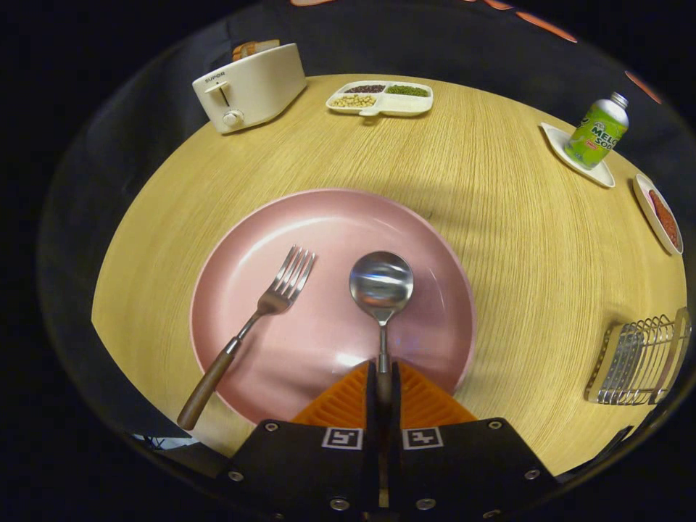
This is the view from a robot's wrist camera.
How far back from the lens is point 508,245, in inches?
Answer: 6.9
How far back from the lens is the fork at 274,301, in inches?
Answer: 6.8
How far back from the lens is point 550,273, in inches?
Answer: 6.2
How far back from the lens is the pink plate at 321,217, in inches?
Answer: 7.7
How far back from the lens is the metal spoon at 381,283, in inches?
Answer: 5.9
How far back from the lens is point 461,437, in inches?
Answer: 2.0
